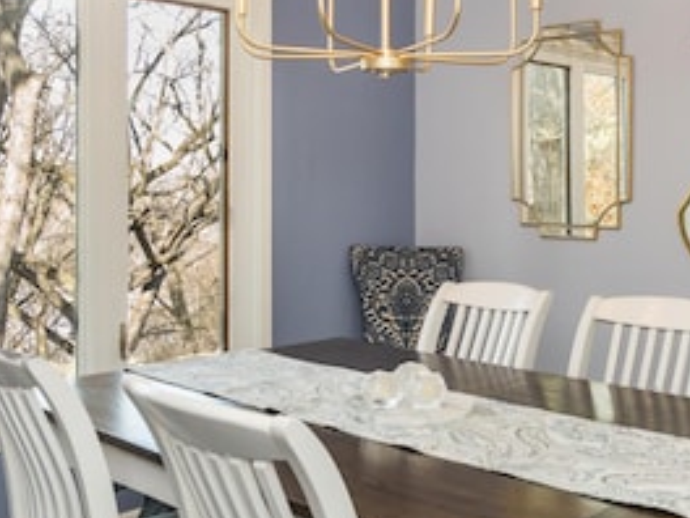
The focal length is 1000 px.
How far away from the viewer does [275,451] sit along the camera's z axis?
4.23 feet

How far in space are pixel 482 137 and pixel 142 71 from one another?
1.45m

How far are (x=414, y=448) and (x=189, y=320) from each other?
84.5 inches

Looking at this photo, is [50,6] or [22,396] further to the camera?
[50,6]

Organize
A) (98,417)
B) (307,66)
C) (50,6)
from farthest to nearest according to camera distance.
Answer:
(307,66)
(50,6)
(98,417)

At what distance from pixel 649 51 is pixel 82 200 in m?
2.13

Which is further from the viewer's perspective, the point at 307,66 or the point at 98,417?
the point at 307,66

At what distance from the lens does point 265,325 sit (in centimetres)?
402

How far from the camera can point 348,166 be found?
14.3ft

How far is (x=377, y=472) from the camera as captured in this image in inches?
68.2

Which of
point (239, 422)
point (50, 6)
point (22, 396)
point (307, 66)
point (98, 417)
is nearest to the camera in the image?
point (239, 422)

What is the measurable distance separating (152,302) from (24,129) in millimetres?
748

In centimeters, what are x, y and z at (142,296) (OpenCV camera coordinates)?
(-73, 14, 376)

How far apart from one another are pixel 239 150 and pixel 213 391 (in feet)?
5.64

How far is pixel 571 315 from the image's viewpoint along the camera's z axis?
4031 millimetres

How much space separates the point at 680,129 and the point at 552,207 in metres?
0.66

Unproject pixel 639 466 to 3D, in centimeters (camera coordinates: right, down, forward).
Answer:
(52, 37, 169)

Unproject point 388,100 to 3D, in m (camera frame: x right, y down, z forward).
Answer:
(0.20, -0.70, 4.52)

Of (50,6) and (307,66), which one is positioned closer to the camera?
(50,6)

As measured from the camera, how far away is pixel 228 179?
397cm

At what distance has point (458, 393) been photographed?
228 centimetres

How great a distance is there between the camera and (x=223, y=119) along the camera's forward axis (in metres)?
3.97

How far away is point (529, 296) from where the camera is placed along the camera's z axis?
281 cm
